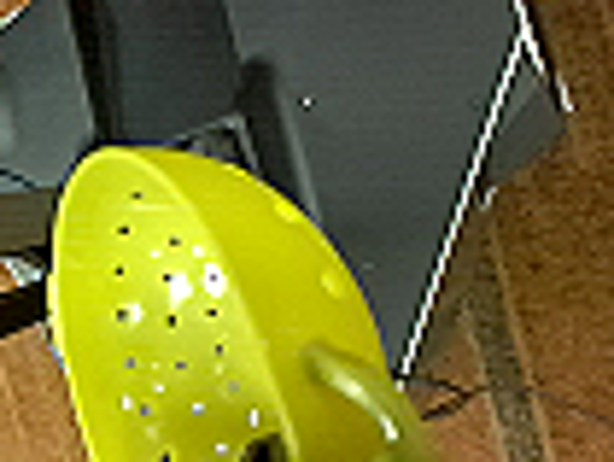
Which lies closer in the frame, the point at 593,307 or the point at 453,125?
the point at 453,125

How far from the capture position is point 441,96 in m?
0.421

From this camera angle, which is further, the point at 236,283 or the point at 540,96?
the point at 540,96

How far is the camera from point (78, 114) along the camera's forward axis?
22.42 inches

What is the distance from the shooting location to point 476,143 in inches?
16.22

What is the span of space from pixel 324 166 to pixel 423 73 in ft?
0.356

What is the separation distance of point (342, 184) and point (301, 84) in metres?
0.096

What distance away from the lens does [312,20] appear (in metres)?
0.457

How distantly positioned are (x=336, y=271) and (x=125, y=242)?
0.087m

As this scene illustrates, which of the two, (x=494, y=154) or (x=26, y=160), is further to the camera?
(x=26, y=160)

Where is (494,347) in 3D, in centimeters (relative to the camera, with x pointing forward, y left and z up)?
(73.9, -24.8, -15.7)

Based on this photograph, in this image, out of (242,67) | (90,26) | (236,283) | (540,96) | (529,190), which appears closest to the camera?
(236,283)

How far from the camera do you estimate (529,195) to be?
0.688m

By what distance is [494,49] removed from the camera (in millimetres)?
403

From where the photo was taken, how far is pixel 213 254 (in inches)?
5.14

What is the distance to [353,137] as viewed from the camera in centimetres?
45.1

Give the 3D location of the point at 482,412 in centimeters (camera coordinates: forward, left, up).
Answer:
(76.3, -24.0, -25.2)

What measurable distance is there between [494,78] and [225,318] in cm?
30.5

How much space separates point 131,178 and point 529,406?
2.340 ft

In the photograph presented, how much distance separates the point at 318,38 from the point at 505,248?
1.308ft

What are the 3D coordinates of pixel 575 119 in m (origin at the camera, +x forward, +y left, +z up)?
(0.656, -0.313, 0.131)

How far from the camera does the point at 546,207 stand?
685mm

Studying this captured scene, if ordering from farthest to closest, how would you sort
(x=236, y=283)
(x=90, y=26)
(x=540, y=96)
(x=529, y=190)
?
1. (x=529, y=190)
2. (x=90, y=26)
3. (x=540, y=96)
4. (x=236, y=283)
